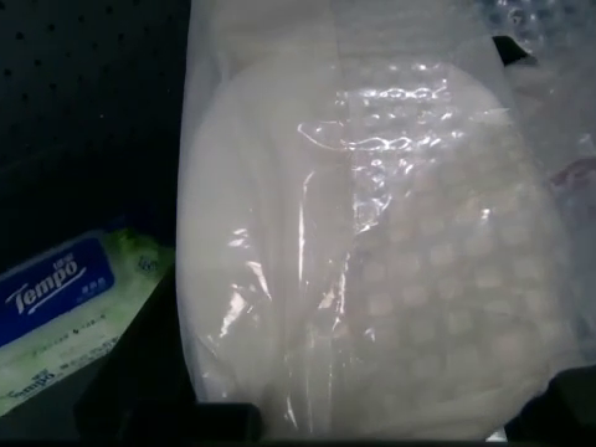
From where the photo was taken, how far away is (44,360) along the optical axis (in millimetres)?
293

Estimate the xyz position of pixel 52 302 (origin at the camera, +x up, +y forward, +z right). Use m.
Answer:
(-0.058, 0.306, -0.181)

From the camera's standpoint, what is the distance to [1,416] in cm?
29.6

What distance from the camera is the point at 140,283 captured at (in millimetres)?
317

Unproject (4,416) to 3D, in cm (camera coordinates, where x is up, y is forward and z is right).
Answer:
(-13.7, 29.3, -20.8)

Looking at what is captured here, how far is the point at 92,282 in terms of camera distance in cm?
31.3

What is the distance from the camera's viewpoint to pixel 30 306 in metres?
0.306

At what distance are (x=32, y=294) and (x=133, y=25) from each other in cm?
21.3

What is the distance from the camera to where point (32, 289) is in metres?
0.314

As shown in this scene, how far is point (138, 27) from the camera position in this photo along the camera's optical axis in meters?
0.300

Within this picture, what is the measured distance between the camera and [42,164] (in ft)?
1.096

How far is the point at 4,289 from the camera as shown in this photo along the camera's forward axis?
1.040 ft

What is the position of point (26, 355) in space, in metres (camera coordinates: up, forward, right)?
(-0.092, 0.288, -0.189)
